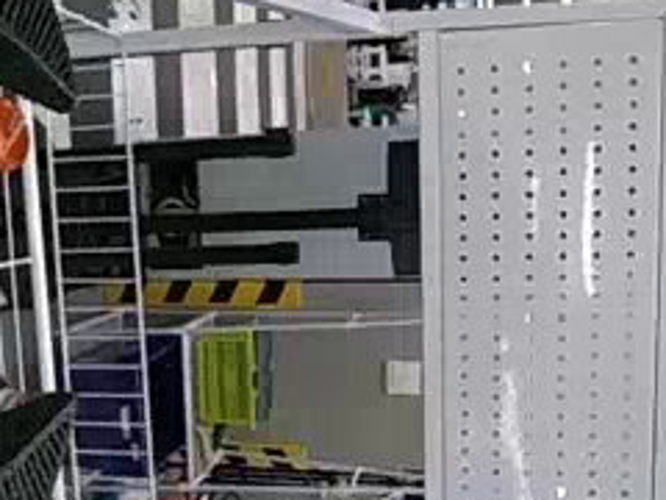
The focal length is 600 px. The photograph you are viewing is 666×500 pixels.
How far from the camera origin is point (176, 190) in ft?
7.735

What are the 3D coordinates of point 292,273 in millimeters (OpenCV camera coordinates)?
(-154, 88, 2262)

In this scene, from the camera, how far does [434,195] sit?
47.4cm

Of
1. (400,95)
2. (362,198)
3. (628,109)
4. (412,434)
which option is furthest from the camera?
(400,95)

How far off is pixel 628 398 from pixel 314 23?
1.256 ft

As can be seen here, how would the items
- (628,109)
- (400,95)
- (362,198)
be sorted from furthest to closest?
(400,95), (362,198), (628,109)

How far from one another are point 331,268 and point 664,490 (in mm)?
1777

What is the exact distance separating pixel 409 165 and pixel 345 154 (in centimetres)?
79.2

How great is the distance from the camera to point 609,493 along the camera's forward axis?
48.7cm

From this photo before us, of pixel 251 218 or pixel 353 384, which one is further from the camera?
pixel 353 384

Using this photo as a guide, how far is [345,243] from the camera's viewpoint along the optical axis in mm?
2221

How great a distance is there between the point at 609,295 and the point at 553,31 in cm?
20.5

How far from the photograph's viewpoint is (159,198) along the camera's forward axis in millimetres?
2340

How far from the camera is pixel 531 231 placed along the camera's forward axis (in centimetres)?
47.3

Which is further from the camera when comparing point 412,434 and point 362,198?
point 412,434

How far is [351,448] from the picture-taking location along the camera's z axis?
87.82 inches

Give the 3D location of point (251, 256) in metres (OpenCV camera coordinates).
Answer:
(-0.240, 0.020, 1.743)

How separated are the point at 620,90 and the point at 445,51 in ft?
0.433

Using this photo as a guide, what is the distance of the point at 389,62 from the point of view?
710.8cm

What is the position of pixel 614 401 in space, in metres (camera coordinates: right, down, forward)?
(0.222, 0.119, 0.480)

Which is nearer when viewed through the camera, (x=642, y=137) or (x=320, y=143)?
(x=642, y=137)

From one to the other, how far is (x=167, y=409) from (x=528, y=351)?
172.3cm

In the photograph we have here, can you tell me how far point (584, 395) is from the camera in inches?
19.00
